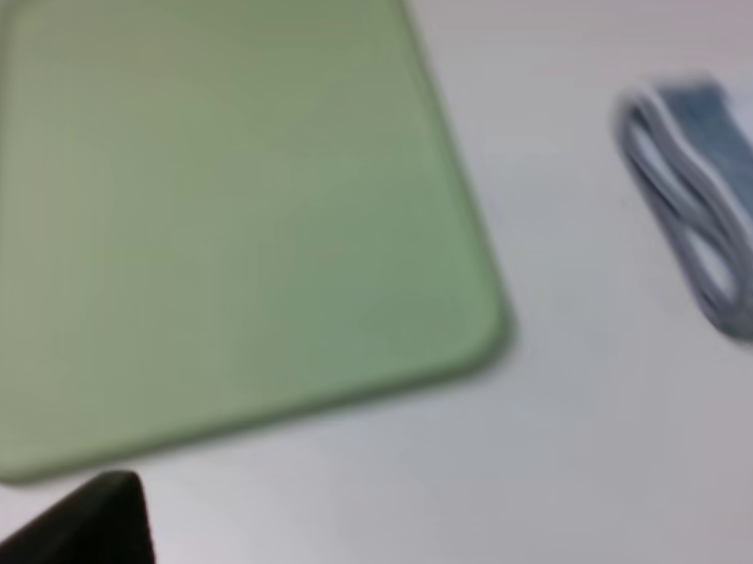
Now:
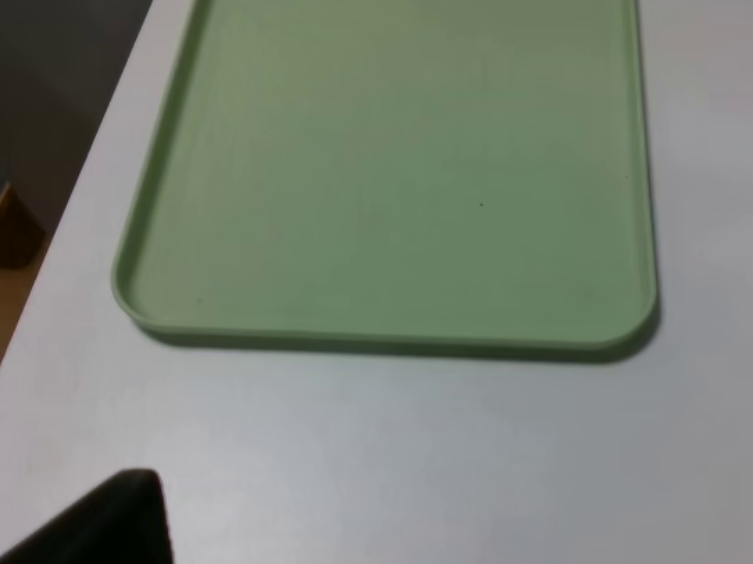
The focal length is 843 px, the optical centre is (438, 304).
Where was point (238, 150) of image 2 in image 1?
[44, 273]
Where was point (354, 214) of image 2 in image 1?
[186, 306]
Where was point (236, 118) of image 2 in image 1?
[34, 240]
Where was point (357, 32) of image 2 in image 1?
[138, 122]
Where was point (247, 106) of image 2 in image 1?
[42, 224]
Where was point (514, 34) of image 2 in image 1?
[297, 88]
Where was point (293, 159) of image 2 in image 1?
[106, 266]
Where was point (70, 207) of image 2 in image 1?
out of view
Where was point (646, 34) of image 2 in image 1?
[421, 60]
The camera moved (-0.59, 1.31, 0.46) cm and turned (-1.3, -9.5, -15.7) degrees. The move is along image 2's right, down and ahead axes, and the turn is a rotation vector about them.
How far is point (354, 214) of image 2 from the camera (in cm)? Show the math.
In image 1: (186, 306)
Lens distortion: small
Without the rotation = (186, 306) rotated by (1.3, 9.5, 15.7) degrees = (342, 240)
Parallax in y = 240 − 214 = 26 px
Pixels from centre = 240 − 304 = -64 px
Depth = (focal length × move down − pixels from centre × move ahead) ÷ parallax = (843 × 1.31 − (-64) × 0.46) ÷ 26 = (1104.33 − (-29.44)) ÷ 26 = 1133.77 ÷ 26 = 43.6 cm
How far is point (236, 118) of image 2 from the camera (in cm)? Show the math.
In image 1: (34, 240)
Lens distortion: small
Without the rotation = (34, 240) rotated by (1.3, 9.5, 15.7) degrees = (224, 143)
Parallax in y = 143 − 118 = 25 px
Pixels from centre = 143 − 304 = -161 px
Depth = (focal length × move down − pixels from centre × move ahead) ÷ parallax = (843 × 1.31 − (-161) × 0.46) ÷ 25 = (1104.33 − (-74.06)) ÷ 25 = 1178.39 ÷ 25 = 47.1 cm
